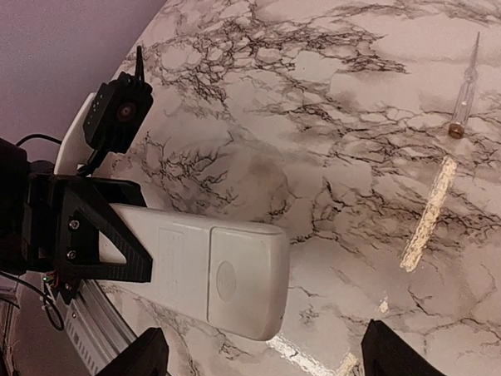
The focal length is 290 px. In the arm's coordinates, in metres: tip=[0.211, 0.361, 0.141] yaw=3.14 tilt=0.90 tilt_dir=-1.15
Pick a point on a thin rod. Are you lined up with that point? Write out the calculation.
Thin rod: at (461, 100)
Going straight down, the gripper lands at: (340, 312)
Error right in the image ≈ 0.133 m
Error up in the image ≈ 0.162 m
Image right, in the arm's axes = (cos(yaw), sin(yaw)) = (cos(3.14), sin(3.14)) = (-1.000, 0.002)
Image up, in the arm's axes = (-sin(yaw), cos(yaw)) = (-0.002, -1.000)
Move = error right × image right + error up × image up = 0.133 × (-1.000, 0.002) + 0.162 × (-0.002, -1.000) = (-0.133, -0.162) m
Target = tip + move = (0.211, 0.361) + (-0.133, -0.162) = (0.078, 0.199) m
Length of the move = √((-0.133)² + (-0.162)²) = 0.210 m
Lined up (within 0.02 m)? 0.210 ≥ 0.02, so no
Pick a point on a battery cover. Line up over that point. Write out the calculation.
Battery cover: at (245, 283)
Going straight down, the gripper lands at: (340, 312)
Error right in the image ≈ -0.016 m
Error up in the image ≈ 0.022 m
Image right, in the arm's axes = (cos(yaw), sin(yaw)) = (cos(3.14), sin(3.14)) = (-1.000, 0.002)
Image up, in the arm's axes = (-sin(yaw), cos(yaw)) = (-0.002, -1.000)
Move = error right × image right + error up × image up = -0.016 × (-1.000, 0.002) + 0.022 × (-0.002, -1.000) = (0.016, -0.022) m
Target = tip + move = (0.211, 0.361) + (0.016, -0.022) = (0.227, 0.339) m
Length of the move = √(0.016² + (-0.022)²) = 0.027 m
Already lined up (within 0.02 m)? 0.027 ≥ 0.02, so no
